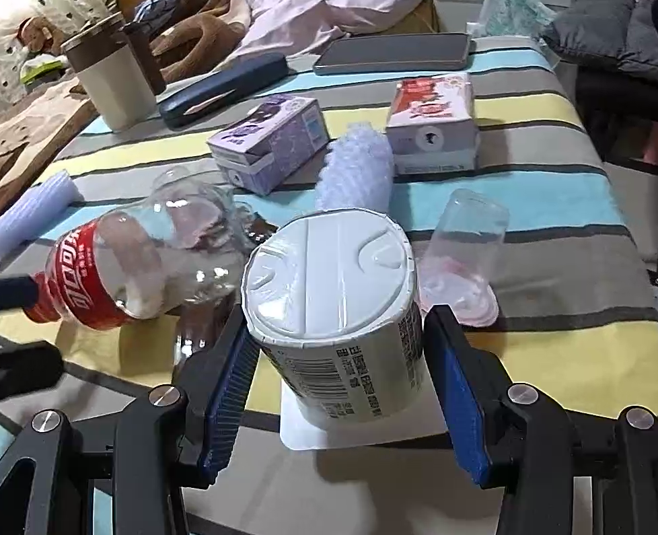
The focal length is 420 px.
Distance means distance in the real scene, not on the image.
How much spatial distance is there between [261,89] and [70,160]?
0.254m

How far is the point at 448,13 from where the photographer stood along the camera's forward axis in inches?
33.73

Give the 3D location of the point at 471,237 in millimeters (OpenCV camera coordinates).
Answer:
(66, -13, 184)

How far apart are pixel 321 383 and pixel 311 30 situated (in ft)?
2.739

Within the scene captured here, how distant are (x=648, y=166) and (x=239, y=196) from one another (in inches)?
41.70

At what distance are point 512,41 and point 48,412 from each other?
451mm

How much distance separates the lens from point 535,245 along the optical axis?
18.2 centimetres

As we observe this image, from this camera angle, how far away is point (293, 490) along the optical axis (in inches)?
5.42

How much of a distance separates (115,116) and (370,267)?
0.458 meters

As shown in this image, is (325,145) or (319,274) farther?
(325,145)

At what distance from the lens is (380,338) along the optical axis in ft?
0.306

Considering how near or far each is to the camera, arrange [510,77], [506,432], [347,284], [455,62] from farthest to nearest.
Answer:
[455,62], [510,77], [347,284], [506,432]

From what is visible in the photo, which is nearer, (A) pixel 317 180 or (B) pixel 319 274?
(B) pixel 319 274

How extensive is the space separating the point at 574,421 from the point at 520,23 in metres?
0.926

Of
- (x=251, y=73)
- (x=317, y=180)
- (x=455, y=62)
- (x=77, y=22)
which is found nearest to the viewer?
(x=317, y=180)

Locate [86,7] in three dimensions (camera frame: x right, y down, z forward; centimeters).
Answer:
(-154.6, -156.1, 188.0)

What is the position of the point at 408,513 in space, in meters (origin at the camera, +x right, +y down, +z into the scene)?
(0.026, 0.085, 0.122)

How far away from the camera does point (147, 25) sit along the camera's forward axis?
1087 mm

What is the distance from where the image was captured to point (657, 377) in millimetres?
121

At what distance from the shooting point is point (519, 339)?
154 millimetres

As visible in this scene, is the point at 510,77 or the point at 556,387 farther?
the point at 510,77

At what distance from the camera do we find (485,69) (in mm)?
319

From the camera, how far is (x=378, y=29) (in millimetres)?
835
